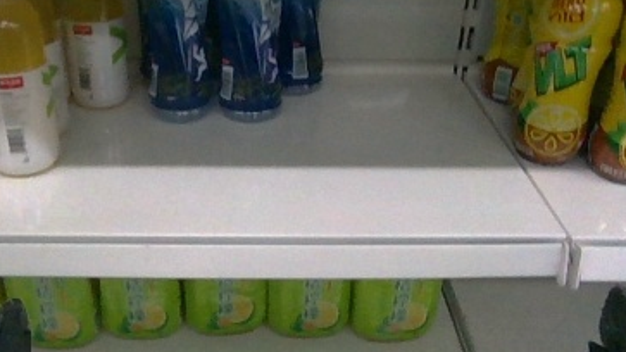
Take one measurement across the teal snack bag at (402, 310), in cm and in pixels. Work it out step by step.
Real size ≈ 9.7 cm
Opposite edges: (352, 310), (437, 310)
Apparent size = 437 − 352 = 85 px
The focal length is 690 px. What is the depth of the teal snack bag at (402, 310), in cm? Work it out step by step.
Depth = focal length × real size / apparent size = 690 × 9.7 / 85 = 78.7 cm
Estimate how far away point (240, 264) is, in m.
0.56
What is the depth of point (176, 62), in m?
0.71
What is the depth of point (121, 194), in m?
0.61
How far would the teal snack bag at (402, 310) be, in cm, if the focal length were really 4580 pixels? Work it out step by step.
Depth = focal length × real size / apparent size = 4580 × 9.7 / 85 = 522.7 cm
